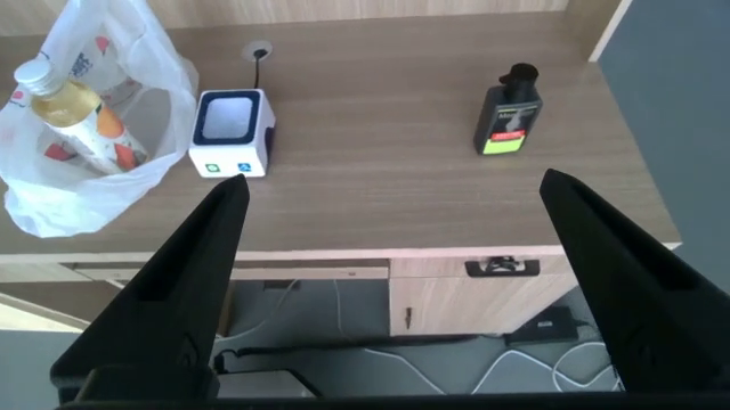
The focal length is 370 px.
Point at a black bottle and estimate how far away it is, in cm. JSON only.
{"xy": [507, 114], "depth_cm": 45.0}
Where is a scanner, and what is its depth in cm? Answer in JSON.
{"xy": [232, 134], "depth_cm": 49.6}
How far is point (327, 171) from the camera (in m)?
0.53
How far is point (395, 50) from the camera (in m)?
0.65
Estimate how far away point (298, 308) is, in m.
1.14
